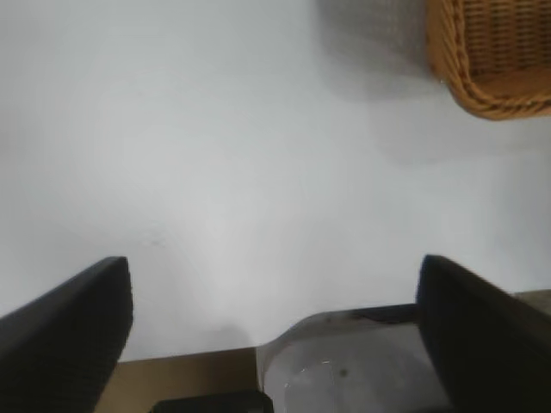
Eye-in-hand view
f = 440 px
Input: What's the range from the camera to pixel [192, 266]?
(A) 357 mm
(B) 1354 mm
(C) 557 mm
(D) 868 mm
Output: A
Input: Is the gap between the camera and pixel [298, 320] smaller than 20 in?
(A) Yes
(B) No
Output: A
